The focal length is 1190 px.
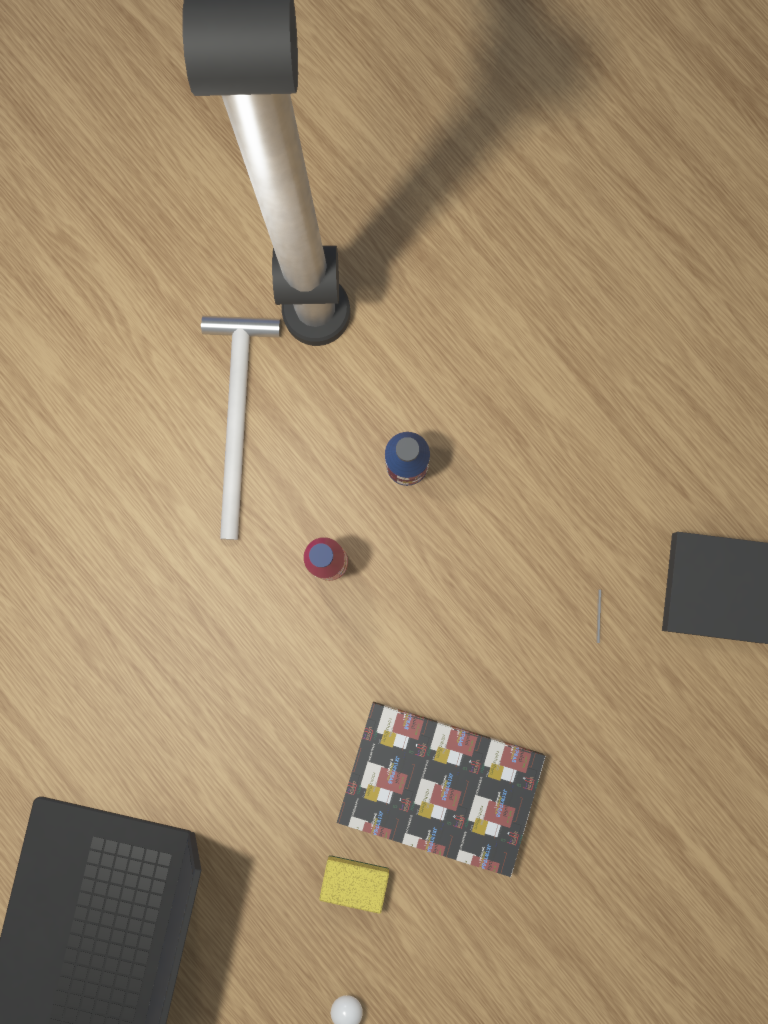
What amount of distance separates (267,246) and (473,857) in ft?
2.957

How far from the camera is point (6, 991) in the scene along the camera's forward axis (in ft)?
5.283

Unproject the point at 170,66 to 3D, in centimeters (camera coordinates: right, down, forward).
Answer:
(-31.2, -65.1, 173.8)

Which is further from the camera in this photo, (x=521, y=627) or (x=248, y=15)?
(x=521, y=627)

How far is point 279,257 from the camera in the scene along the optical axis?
137.8 cm

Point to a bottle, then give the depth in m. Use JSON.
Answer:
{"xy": [325, 559], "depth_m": 1.499}

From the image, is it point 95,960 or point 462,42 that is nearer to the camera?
point 95,960

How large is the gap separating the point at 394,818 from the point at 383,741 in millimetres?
103

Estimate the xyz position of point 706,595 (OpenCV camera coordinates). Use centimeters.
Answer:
(43.9, 11.4, 161.9)

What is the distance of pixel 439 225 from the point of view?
1.709 meters

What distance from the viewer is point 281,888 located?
1.628m

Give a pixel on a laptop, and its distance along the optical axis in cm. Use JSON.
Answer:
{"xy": [96, 918], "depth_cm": 161.6}

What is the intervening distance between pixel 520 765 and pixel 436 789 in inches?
4.65

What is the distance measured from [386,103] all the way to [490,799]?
0.999 metres

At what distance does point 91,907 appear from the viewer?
5.310ft

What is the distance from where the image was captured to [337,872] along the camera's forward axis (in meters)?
1.595

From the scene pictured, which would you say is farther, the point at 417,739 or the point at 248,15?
the point at 417,739

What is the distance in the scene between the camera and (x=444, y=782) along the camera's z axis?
1605 mm

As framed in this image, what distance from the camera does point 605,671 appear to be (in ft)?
5.406
